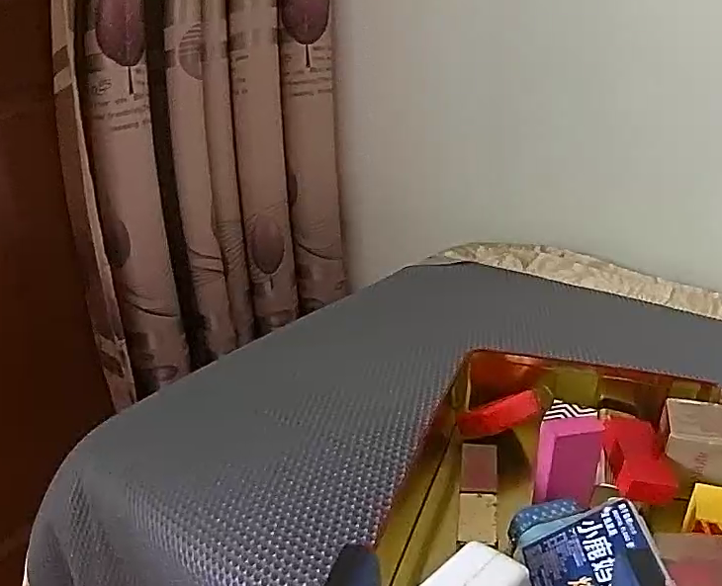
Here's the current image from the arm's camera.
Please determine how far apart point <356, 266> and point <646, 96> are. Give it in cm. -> roughly 56.6 centimeters
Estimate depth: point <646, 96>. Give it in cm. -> About 65.3 centimeters from the camera.
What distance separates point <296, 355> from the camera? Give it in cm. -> 53.5 centimeters from the camera.
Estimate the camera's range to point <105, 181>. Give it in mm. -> I'd say 739 millimeters.
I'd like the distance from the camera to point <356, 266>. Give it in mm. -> Maybe 1056 millimeters.
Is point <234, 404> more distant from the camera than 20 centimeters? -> yes
